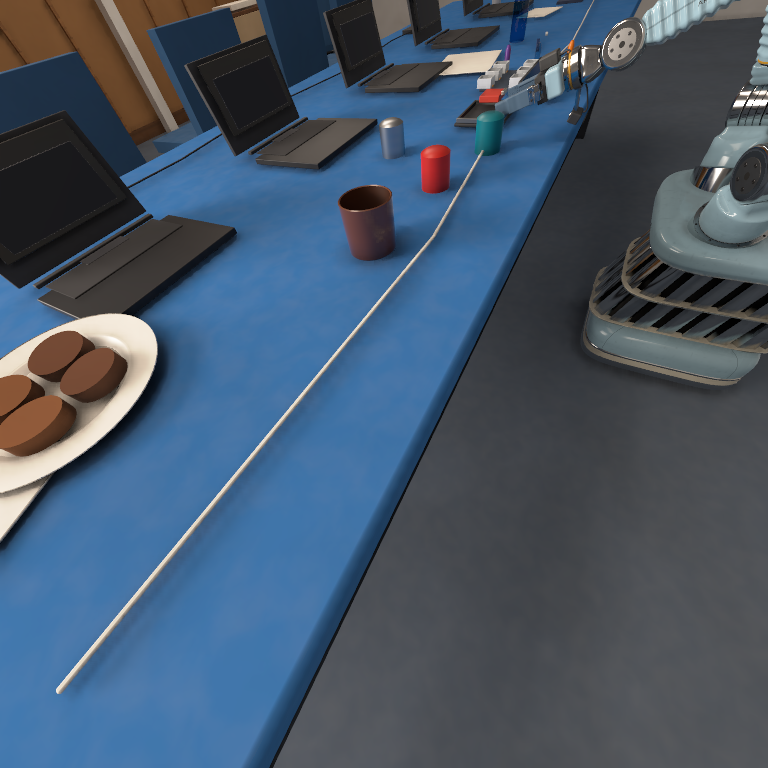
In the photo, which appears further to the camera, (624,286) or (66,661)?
(624,286)

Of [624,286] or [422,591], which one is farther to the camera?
[624,286]

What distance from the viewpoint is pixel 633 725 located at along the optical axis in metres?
0.712

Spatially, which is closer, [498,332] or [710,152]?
[710,152]

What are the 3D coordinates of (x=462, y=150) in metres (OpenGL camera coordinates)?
(0.195, 0.581, -0.815)

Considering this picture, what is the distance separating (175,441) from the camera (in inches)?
16.05

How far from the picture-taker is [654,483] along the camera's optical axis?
99.3cm

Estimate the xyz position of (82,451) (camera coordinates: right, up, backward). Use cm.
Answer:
(-36.4, -8.2, -39.6)

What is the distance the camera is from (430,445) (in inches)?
45.63

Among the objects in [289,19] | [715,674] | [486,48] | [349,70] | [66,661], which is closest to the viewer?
[66,661]

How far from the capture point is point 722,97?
2.578 m

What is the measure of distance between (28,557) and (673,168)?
10.373ft

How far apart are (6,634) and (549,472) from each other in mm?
1157

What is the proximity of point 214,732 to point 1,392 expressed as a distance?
51.8 cm

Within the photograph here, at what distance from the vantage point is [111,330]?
52.6 centimetres

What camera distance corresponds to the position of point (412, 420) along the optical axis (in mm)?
382

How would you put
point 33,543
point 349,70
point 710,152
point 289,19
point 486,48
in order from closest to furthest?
1. point 33,543
2. point 710,152
3. point 349,70
4. point 486,48
5. point 289,19

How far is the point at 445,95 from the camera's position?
43.16 inches

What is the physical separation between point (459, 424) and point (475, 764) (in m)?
0.835

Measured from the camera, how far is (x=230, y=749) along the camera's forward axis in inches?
9.45

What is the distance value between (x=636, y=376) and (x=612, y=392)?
12.5 cm

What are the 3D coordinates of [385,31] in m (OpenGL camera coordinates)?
(0.025, 5.813, -5.403)

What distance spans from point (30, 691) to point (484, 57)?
6.460 ft
